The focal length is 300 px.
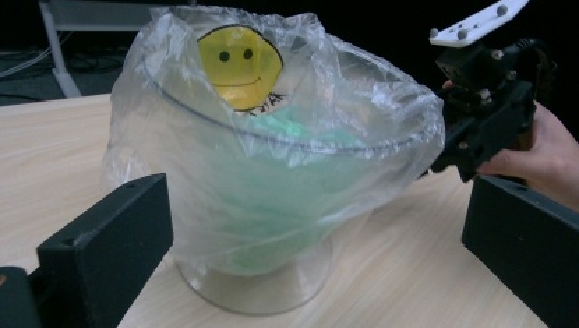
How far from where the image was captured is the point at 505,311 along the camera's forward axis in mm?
266

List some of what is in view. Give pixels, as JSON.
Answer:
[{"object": "transparent bowl", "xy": [253, 289]}, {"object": "clear plastic bag", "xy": [274, 145]}]

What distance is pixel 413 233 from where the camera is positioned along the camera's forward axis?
320 mm

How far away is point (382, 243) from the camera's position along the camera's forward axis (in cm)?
30.0

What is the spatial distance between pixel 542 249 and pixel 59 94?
1.990 meters

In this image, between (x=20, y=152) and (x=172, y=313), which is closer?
(x=172, y=313)

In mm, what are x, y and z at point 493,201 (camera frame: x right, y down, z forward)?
(55, 10, 81)

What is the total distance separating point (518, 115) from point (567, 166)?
6.2cm

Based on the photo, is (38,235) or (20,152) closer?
(38,235)

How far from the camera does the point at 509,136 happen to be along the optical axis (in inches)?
8.83

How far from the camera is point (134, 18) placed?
68.73 inches

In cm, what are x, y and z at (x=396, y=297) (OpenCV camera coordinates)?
(9.1, 11.3, 25.5)

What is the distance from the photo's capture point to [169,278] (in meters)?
0.227

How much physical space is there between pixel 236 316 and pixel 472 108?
237mm

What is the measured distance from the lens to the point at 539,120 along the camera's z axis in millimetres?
242

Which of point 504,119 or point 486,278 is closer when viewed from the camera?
point 504,119

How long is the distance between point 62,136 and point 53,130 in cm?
1.4

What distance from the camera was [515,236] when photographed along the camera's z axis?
75mm
